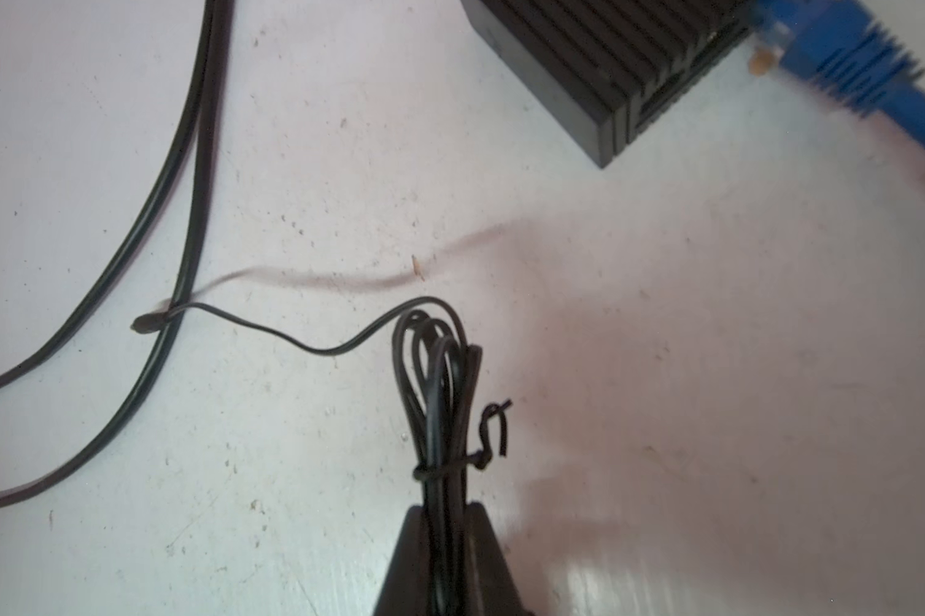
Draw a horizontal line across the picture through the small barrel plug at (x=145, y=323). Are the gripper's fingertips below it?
yes
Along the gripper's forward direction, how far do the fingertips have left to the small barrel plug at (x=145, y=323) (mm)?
108 mm
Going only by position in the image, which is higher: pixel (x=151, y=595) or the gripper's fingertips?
the gripper's fingertips
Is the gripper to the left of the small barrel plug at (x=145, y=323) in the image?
no
